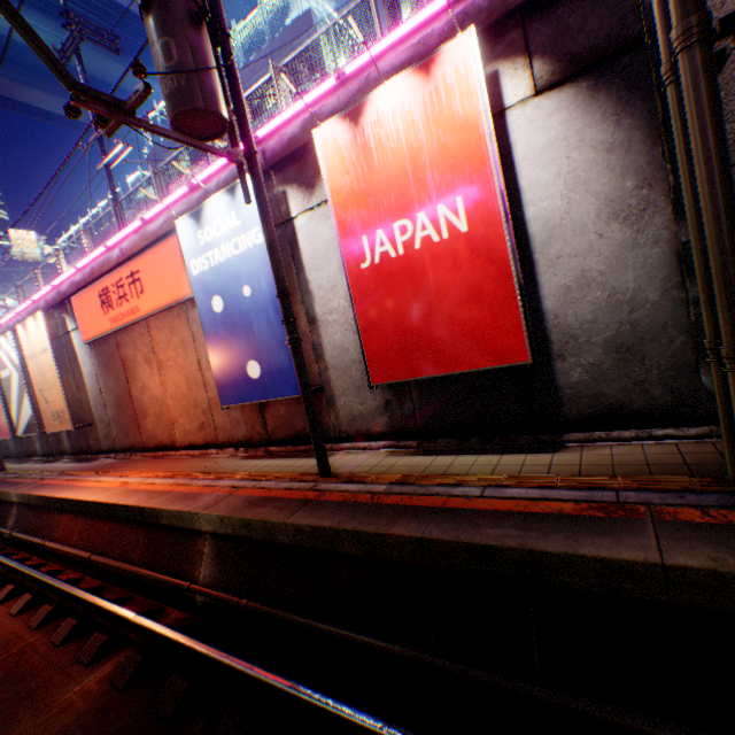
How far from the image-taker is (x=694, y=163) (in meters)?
2.92

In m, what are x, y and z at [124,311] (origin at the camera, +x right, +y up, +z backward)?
(-7.37, 1.69, -11.16)

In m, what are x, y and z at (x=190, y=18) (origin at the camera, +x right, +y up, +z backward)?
(-2.35, 4.62, -4.87)

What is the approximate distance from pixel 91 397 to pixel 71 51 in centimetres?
1206

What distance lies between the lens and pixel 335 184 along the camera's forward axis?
6051mm

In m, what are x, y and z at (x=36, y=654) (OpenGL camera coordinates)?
(-4.74, -4.10, -5.26)

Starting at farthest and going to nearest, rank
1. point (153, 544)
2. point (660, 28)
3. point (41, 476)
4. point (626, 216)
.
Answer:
point (41, 476) > point (153, 544) > point (626, 216) > point (660, 28)

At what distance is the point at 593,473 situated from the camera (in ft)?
14.2

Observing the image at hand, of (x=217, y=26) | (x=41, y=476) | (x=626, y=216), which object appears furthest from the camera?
(x=41, y=476)

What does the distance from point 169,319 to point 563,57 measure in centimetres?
1014

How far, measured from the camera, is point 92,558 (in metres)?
7.57

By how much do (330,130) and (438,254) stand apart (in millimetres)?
2779

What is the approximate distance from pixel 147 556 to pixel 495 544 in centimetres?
656

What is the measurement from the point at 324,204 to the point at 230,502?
5.61m

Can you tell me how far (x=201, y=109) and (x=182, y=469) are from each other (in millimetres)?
7744

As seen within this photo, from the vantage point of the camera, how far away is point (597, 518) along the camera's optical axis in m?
3.47

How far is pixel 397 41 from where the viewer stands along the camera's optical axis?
20.1ft

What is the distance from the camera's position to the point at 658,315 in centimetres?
471

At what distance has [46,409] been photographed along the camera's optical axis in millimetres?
14406

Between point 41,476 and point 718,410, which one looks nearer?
point 718,410

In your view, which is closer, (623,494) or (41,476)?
(623,494)

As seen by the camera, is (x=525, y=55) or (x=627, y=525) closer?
(x=627, y=525)

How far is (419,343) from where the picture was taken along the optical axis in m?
5.77
